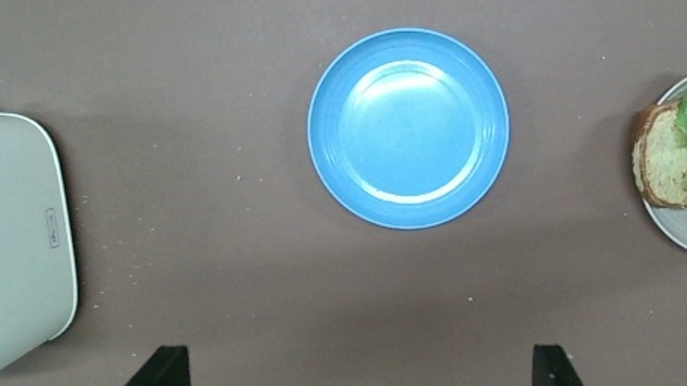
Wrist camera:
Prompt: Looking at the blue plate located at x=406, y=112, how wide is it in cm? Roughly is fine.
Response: 20 cm

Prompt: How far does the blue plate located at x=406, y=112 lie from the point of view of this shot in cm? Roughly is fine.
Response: 59 cm

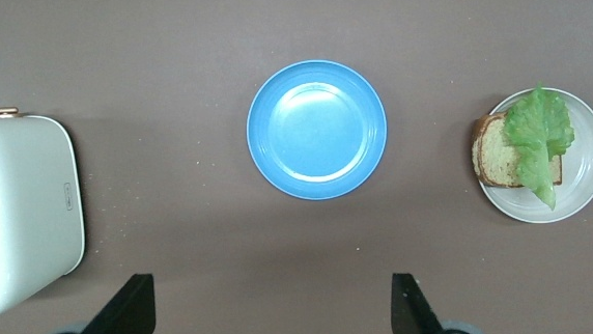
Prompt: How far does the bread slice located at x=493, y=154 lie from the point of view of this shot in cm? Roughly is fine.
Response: 56 cm

